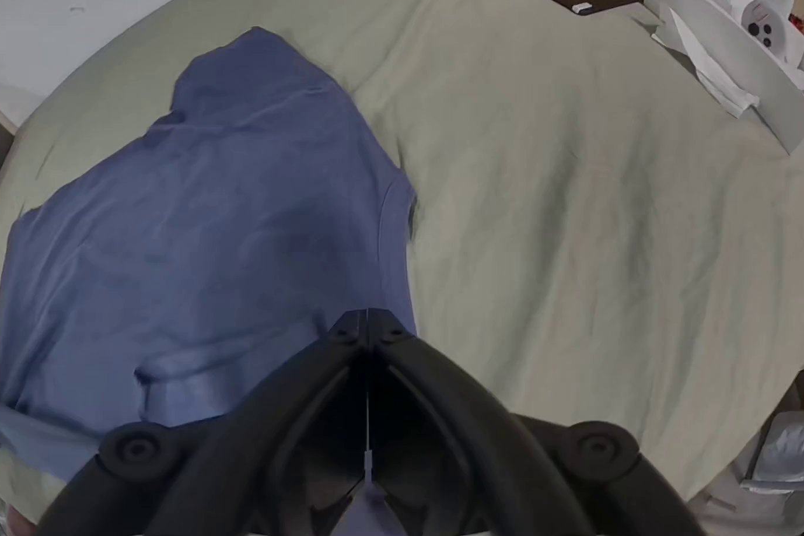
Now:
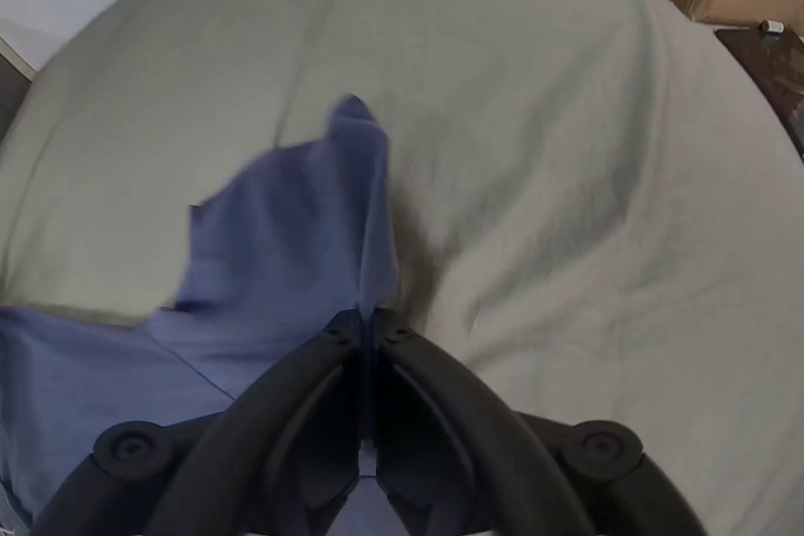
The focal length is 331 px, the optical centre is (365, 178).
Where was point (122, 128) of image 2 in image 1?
[117, 115]
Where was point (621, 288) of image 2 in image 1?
[390, 92]
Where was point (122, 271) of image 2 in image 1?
[122, 178]
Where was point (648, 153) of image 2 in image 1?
[413, 37]
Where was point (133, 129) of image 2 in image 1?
[126, 113]
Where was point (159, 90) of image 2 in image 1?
[142, 89]
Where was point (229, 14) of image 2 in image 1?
[184, 41]
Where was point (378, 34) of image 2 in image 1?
[270, 29]
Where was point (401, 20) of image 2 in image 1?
[283, 20]
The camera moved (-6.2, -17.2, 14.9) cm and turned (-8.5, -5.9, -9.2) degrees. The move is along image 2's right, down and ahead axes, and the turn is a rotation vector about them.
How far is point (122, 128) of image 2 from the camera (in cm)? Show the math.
Match in image 1: (117, 115)
Lens distortion: too large to triangulate
Depth by eye ≈ 30.4 cm
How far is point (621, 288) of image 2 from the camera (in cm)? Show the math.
Match in image 1: (390, 92)
Lens distortion: too large to triangulate
Depth by eye ≈ 13.1 cm
